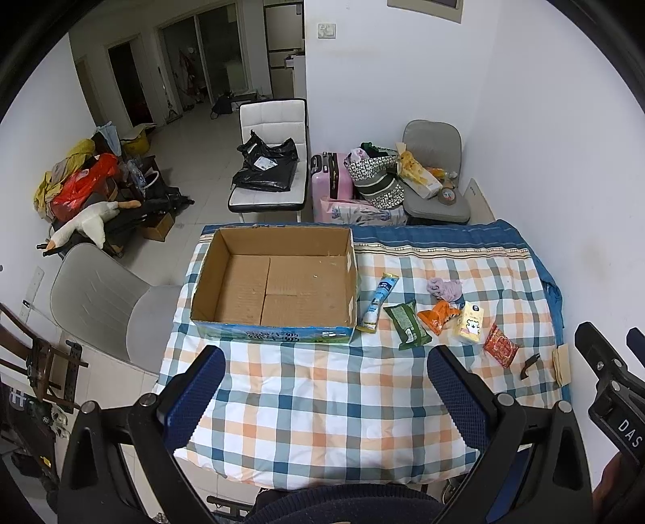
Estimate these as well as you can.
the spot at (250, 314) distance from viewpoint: 549 mm
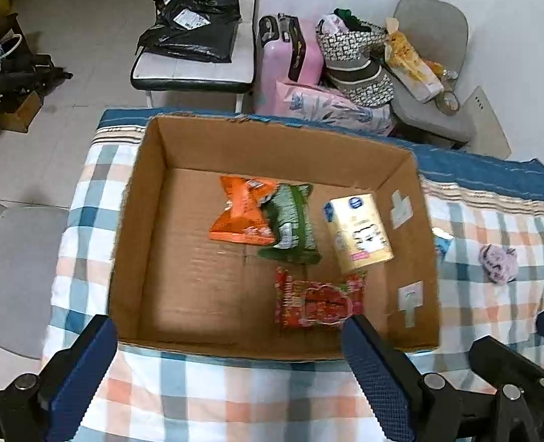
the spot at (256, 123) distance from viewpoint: 331 mm
